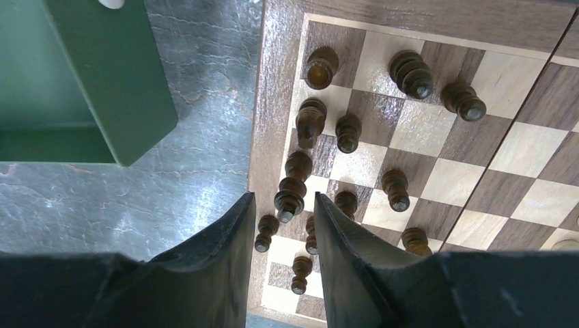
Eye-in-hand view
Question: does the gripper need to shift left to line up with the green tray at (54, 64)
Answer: yep

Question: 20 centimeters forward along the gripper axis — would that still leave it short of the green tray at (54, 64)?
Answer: nope

